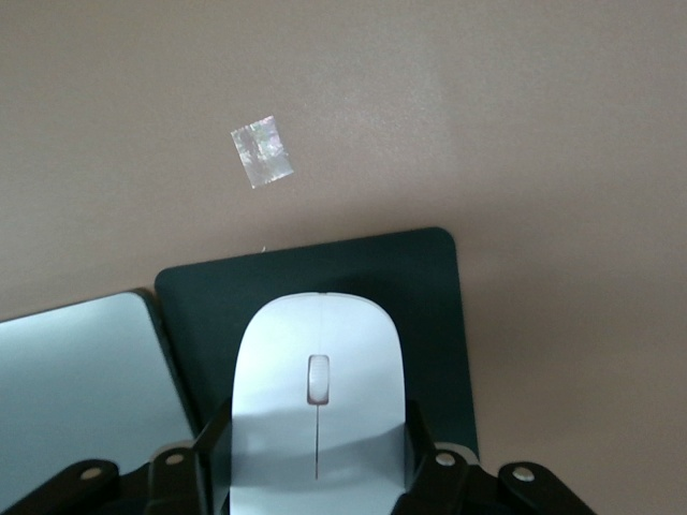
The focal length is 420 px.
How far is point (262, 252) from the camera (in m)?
0.22
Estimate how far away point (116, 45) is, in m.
0.20
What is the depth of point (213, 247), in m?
0.22
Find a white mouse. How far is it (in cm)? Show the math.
Position in the image: (318, 402)
Edge pixels: (233, 403), (404, 403)
Apparent size = 404 - 233 = 171 px
Actual size ≈ 5.7 cm
Distance = focal length * actual size / apparent size = 420 * 5.7 / 171 = 14.0 cm
